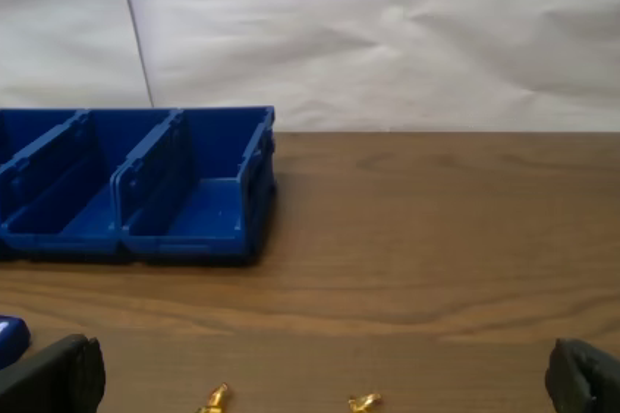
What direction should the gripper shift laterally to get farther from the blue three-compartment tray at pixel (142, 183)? right
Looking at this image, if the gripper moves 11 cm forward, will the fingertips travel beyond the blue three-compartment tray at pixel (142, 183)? No
